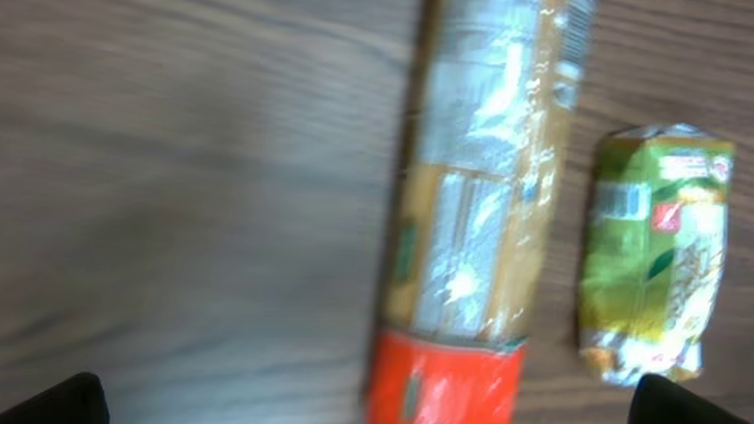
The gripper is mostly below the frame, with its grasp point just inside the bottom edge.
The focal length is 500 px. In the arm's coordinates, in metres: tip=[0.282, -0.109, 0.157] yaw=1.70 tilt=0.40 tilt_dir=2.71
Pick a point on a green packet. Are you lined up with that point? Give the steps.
Green packet: pixel (655, 254)
Where the gripper would land: (287, 254)
Offset right in the image ≈ 0.188 m
Offset up in the image ≈ 0.001 m
Image right, in the arm's axes = (cos(yaw), sin(yaw)) = (cos(1.70), sin(1.70)) = (-0.129, 0.992)
Image up, in the arm's axes = (-sin(yaw), cos(yaw)) = (-0.992, -0.129)
Move = offset right × image right + offset up × image up = 0.188 × (-0.129, 0.992) + 0.001 × (-0.992, -0.129) = (-0.025, 0.186) m
New position = tip + move = (0.282, -0.109) + (-0.025, 0.186) = (0.257, 0.077) m
Length of the move = √((-0.025)² + 0.186²) = 0.188 m
Lined up (within 0.02 m)? 0.188 ≥ 0.02, so no
